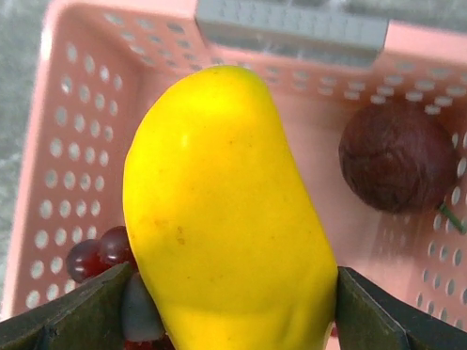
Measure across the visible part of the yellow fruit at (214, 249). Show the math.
Real size: about 5.6 cm
Edges: (142, 278), (314, 210)
Apparent size = sqrt((314 - 142)^2 + (278 - 210)^2) = 185 px
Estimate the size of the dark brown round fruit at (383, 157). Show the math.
Real size: about 5.5 cm
Edges: (340, 162), (455, 151)
Apparent size = sqrt((455 - 340)^2 + (162 - 151)^2) = 116 px
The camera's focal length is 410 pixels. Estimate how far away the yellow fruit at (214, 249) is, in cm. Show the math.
Distance from the camera = focal length * real size / apparent size = 410 * 5.6 / 185 = 12.4 cm
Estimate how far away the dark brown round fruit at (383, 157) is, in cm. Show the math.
Distance from the camera = focal length * real size / apparent size = 410 * 5.5 / 116 = 19.4 cm
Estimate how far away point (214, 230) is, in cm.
11.2
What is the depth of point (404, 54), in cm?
16.5
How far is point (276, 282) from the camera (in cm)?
11.8
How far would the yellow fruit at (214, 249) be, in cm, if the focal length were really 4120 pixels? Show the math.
Distance from the camera = focal length * real size / apparent size = 4120 * 5.6 / 185 = 124.7 cm
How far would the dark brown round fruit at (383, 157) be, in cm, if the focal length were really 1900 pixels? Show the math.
Distance from the camera = focal length * real size / apparent size = 1900 * 5.5 / 116 = 90.1 cm
